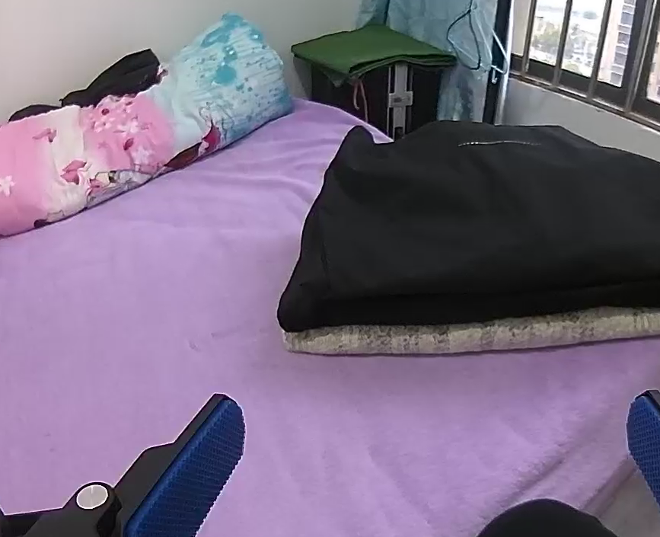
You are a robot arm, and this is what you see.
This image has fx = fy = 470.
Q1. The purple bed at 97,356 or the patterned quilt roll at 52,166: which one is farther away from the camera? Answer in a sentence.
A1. Between the purple bed at 97,356 and the patterned quilt roll at 52,166, the greater distance from the camera belongs to the patterned quilt roll.

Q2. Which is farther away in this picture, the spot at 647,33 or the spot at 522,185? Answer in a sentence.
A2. Given the spot at 647,33 and the spot at 522,185, the farther one from the lens is the spot at 647,33.

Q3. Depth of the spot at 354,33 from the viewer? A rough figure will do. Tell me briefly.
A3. The spot at 354,33 lies at roughly 1456mm from the camera.

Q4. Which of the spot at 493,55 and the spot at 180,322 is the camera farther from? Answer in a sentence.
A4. Of the spot at 493,55 and the spot at 180,322, the more distant from the viewpoint is the spot at 493,55.

